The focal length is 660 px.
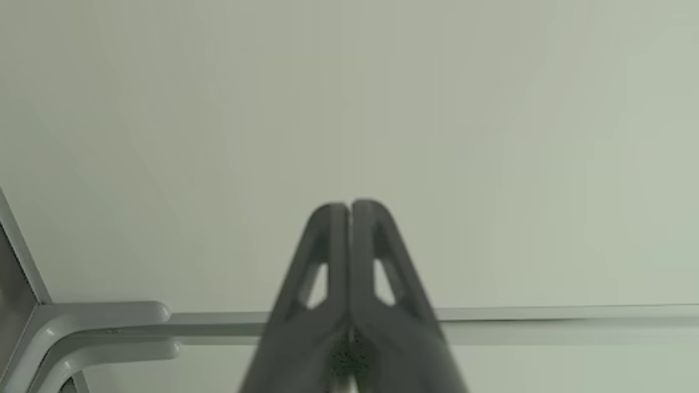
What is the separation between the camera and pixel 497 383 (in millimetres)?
1011

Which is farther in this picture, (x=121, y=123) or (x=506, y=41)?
(x=121, y=123)

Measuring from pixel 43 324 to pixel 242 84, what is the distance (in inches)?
18.99

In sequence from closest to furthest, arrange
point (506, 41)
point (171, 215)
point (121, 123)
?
point (506, 41) → point (121, 123) → point (171, 215)

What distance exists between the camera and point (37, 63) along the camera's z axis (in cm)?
70.8

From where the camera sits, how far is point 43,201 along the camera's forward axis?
32.56 inches

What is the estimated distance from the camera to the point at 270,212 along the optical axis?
0.827m

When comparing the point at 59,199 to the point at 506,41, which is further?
the point at 59,199

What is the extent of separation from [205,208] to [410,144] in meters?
0.271

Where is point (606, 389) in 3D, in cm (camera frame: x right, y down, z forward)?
(40.0, 29.9, 100.6)

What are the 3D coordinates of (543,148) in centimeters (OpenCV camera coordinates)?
(22.9, -5.7, 75.4)

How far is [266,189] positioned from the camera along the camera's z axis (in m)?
0.806

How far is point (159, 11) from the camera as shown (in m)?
0.668

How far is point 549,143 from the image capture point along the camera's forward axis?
29.49 inches

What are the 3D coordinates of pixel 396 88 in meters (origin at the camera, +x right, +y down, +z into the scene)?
(0.053, -0.120, 0.715)

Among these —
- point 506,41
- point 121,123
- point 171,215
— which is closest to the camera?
point 506,41

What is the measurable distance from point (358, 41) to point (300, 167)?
0.579 ft

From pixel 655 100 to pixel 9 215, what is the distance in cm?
79.4

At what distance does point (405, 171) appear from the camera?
781mm

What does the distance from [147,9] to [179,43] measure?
0.046 m

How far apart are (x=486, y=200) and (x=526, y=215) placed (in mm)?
57

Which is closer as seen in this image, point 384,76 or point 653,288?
point 384,76

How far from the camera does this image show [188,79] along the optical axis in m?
0.714
